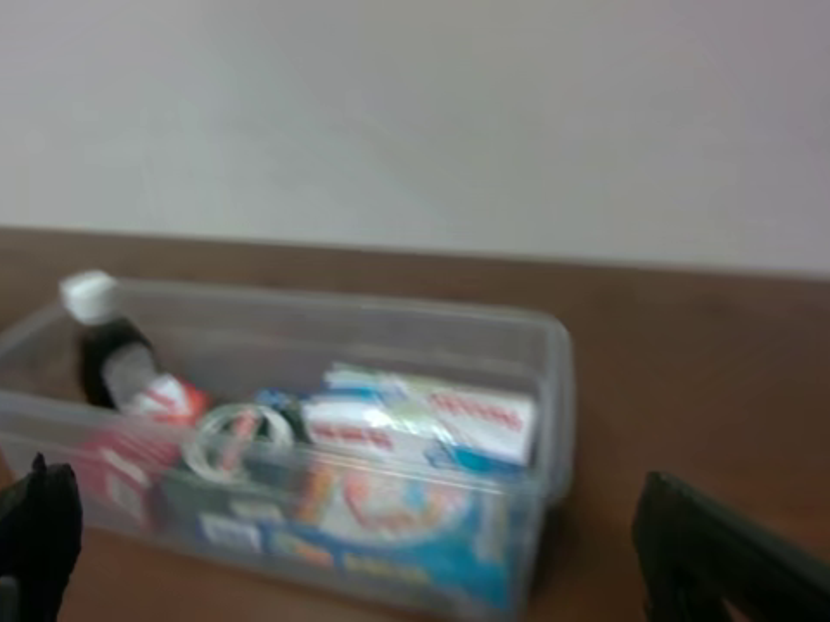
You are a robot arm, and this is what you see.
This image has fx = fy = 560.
[request] Is the gripper to the left of the dark bottle in the image?
[reply] No
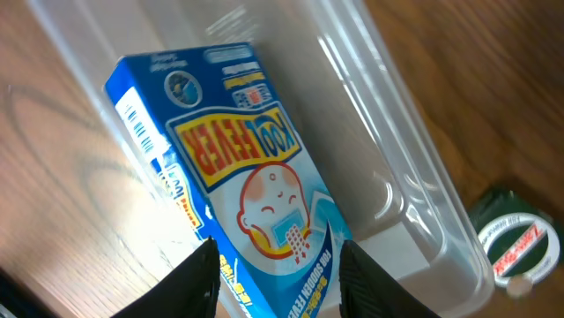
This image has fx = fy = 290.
[request] Is the gripper to the left of the dark green packet in the image?
[reply] Yes
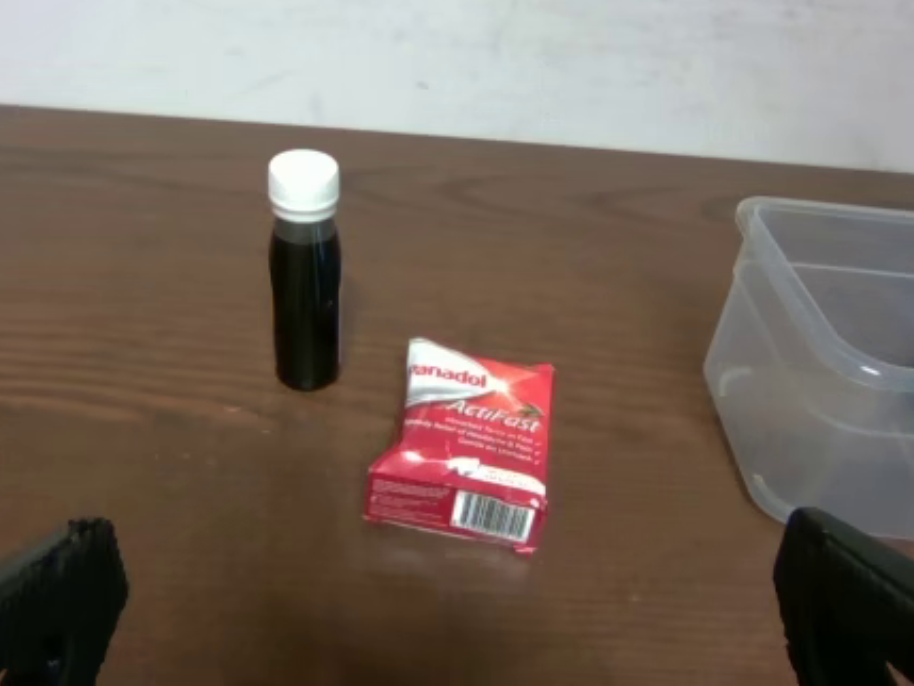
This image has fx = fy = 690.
[request] Is the gripper to the left of the container located at <866, 282> in the image?
[reply] Yes
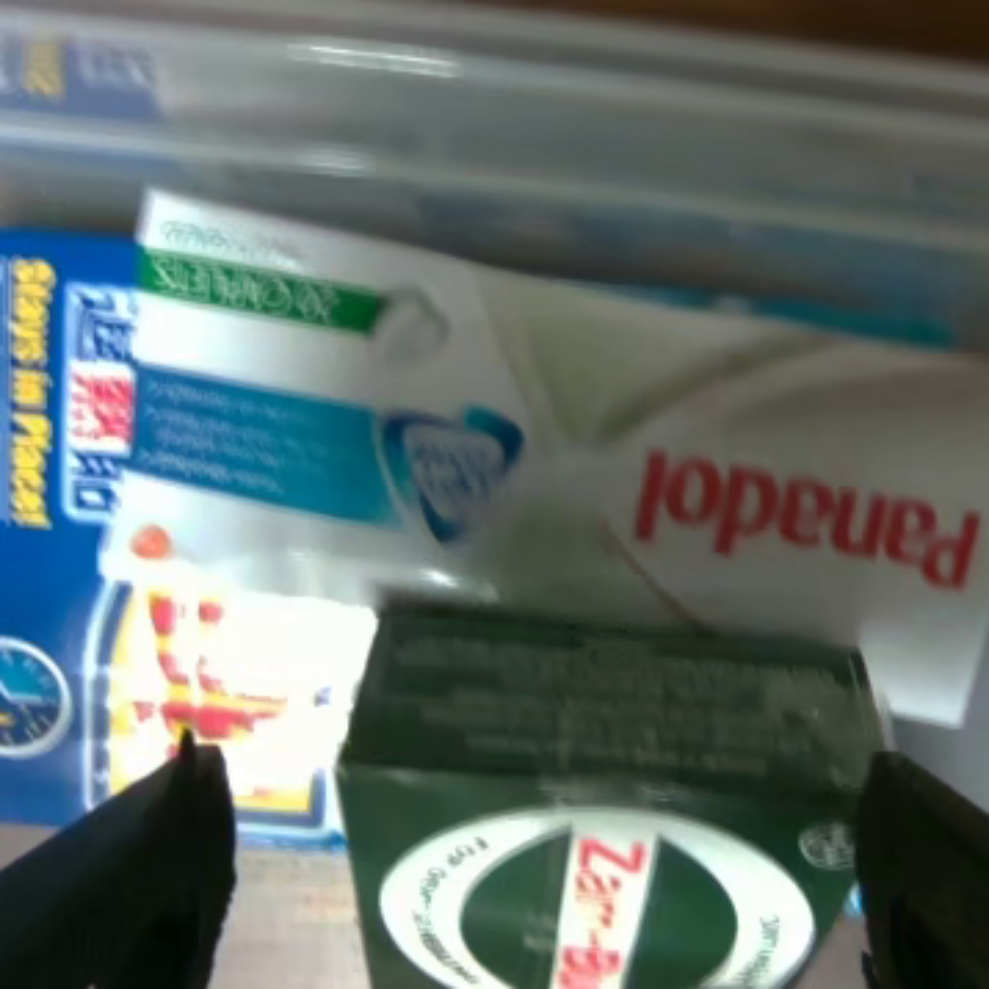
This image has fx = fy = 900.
[request] Is the gripper to the left of the white Panadol carton located at <437, 426> in the image?
[reply] No
